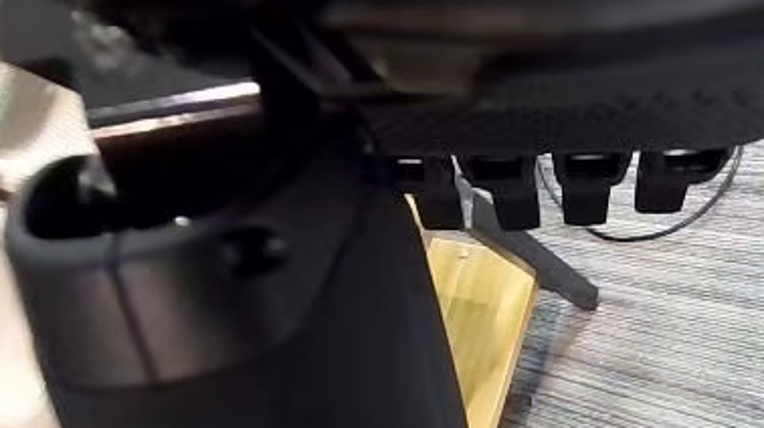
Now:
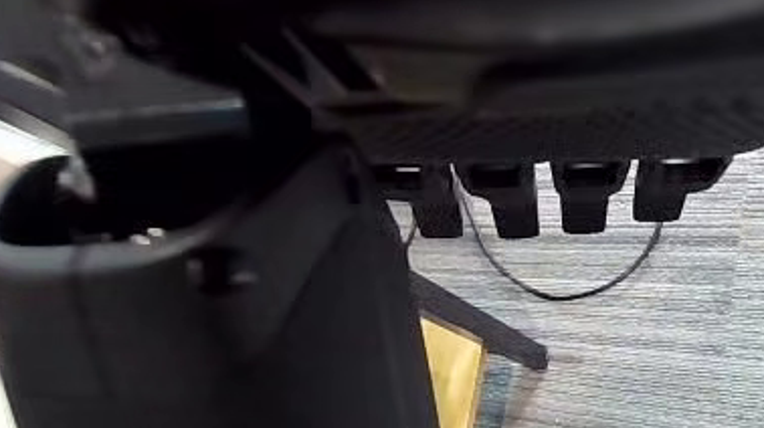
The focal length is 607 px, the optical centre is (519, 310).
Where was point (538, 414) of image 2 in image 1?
[582, 355]
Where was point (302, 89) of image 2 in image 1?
on the gripper
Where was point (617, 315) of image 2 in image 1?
[675, 263]
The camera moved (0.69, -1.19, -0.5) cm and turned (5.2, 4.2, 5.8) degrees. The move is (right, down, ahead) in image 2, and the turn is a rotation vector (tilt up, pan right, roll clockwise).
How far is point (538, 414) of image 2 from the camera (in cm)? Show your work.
Same point in image 1: (582, 355)
Lens distortion: small
With the camera's turn undone = (582, 355) rotated by (-5.2, -4.2, -5.8) degrees = (545, 406)
Shift in y = 406 − 414 = -8 px, too small to triangulate
Estimated depth ≈ 65.6 cm
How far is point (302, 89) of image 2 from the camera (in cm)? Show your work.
Same point in image 1: it moves with the camera, so can't triangulate
Estimated depth ≈ 5.0 cm
